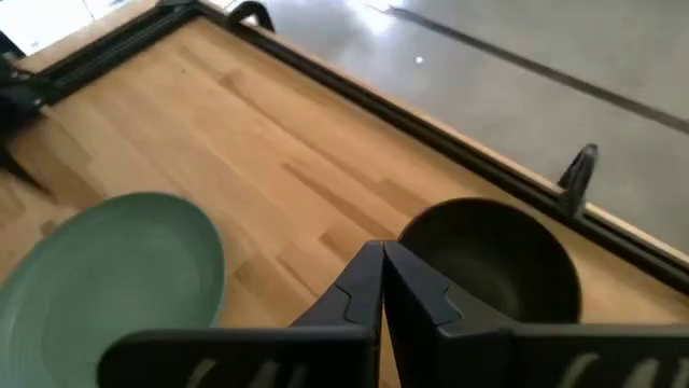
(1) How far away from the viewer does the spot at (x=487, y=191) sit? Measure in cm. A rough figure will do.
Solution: It's about 41 cm away.
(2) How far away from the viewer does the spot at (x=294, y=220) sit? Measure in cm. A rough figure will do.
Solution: It's about 42 cm away.
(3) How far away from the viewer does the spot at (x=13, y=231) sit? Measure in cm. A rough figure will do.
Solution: It's about 45 cm away.
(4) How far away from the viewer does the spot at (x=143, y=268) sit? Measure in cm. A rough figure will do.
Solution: It's about 40 cm away.
